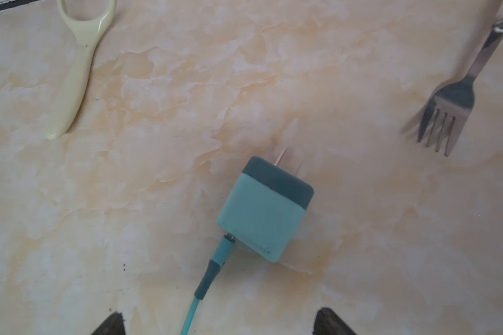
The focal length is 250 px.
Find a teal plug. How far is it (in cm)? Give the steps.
Pixel: (263, 211)
Edge pixels: (244, 243), (285, 172)
Size in pixels = √((285 - 244)² + (243 - 172)²) = 82 px
Real size ≈ 4.4 cm
Distance = focal length × real size / size in pixels = 250 × 4.4 / 82 = 13.4 cm
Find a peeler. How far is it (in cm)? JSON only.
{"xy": [87, 30], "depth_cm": 22.0}
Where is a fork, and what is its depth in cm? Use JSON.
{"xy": [450, 103], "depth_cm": 15.9}
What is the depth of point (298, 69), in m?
0.19
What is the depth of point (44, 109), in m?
0.22
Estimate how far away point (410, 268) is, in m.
0.14
